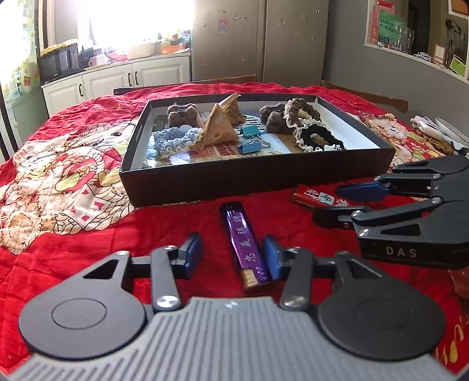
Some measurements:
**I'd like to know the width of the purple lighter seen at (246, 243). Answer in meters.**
0.017 metres

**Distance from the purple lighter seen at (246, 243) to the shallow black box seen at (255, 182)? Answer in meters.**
0.069 metres

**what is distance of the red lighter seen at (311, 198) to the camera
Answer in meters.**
0.194 metres

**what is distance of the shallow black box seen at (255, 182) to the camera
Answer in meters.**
0.203 metres

